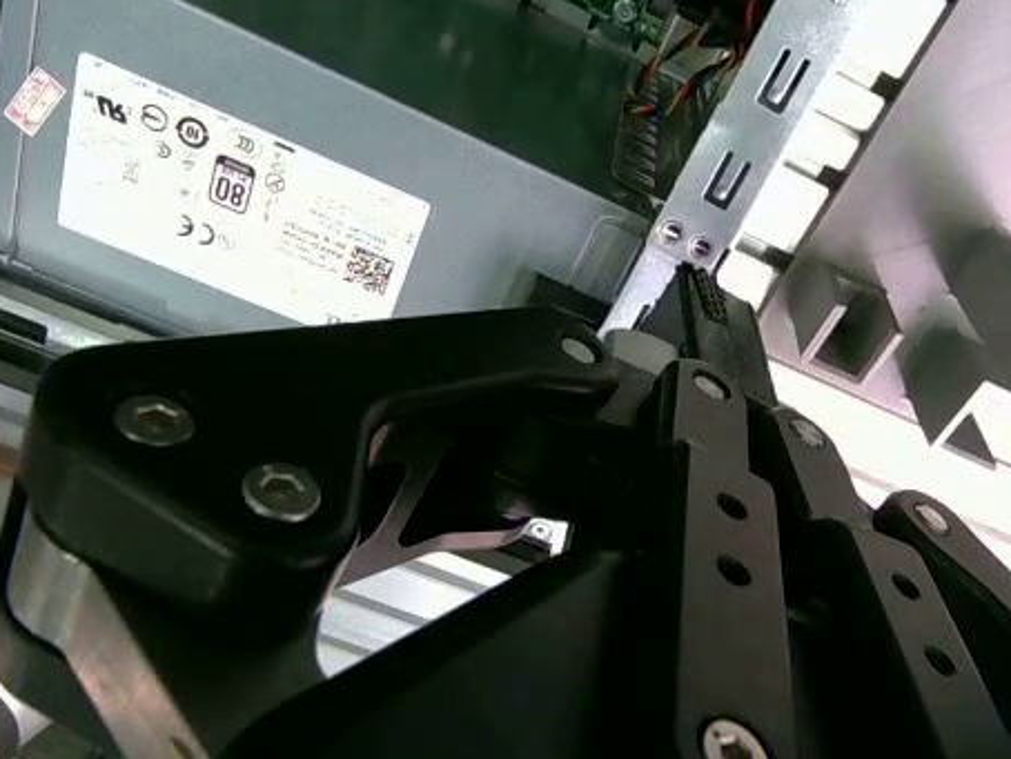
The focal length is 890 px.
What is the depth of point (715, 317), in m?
0.16
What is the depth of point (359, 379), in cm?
9.4
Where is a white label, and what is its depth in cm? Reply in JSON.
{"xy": [174, 183], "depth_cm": 19.6}
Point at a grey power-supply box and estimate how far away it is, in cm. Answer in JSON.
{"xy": [268, 121], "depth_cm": 18.8}
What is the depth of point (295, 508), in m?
0.07
